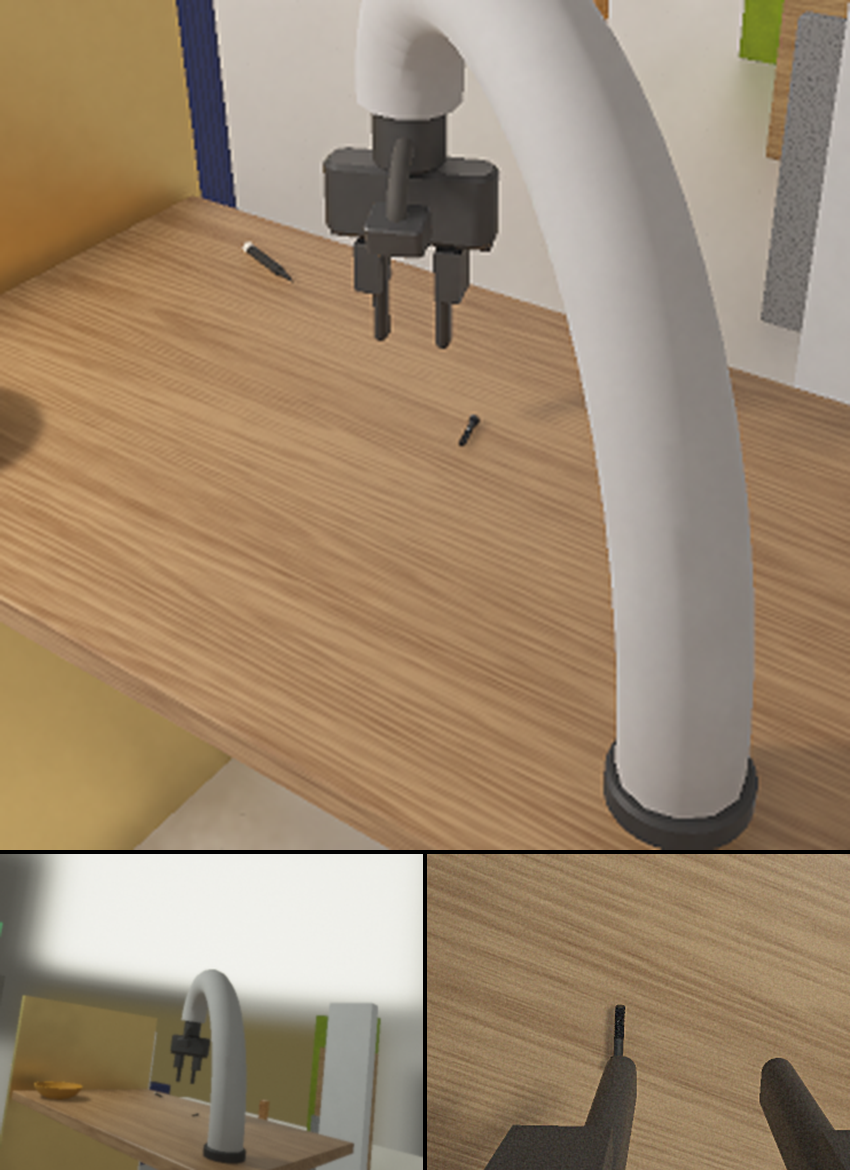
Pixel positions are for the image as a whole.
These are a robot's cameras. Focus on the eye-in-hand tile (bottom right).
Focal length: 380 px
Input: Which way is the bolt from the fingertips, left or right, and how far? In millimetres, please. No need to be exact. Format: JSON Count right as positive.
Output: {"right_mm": -39}
